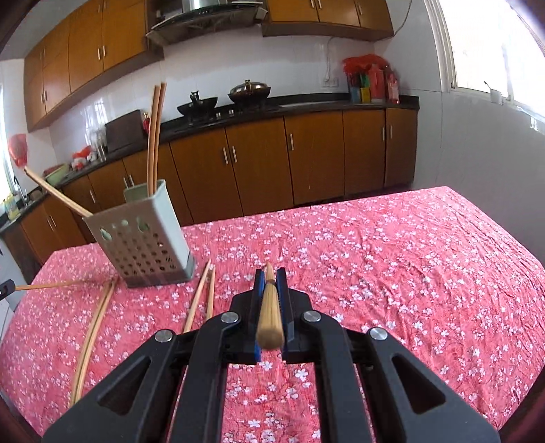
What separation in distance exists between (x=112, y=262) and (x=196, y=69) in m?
1.832

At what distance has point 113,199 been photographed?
51.06 inches

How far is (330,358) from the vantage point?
5.6cm

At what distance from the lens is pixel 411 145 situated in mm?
1462

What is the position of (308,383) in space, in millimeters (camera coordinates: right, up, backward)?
(35, -153, -158)

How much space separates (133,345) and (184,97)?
1902 mm

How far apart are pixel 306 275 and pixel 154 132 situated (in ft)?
0.837

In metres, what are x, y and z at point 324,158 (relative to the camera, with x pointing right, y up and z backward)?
(0.364, 0.442, -1.441)

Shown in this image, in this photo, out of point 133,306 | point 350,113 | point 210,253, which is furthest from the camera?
point 350,113

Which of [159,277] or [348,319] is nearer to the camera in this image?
[348,319]

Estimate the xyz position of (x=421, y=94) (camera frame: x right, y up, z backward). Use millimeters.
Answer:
(1212, 1033, -1195)

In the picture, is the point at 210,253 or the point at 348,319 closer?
the point at 348,319

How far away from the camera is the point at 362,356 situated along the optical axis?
0.063 metres

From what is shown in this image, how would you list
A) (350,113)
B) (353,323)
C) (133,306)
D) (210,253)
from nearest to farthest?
(353,323) → (133,306) → (210,253) → (350,113)

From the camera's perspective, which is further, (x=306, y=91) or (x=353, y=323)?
(x=306, y=91)

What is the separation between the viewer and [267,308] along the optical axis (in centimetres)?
8.1

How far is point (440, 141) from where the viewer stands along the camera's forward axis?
3.888ft

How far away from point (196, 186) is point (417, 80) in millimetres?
1958

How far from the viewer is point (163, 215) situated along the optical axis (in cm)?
24.4

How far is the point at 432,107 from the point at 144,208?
1.880 m

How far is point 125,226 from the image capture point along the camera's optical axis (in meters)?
0.232

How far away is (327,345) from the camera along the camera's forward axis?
0.062 meters

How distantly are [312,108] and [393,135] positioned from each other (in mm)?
705
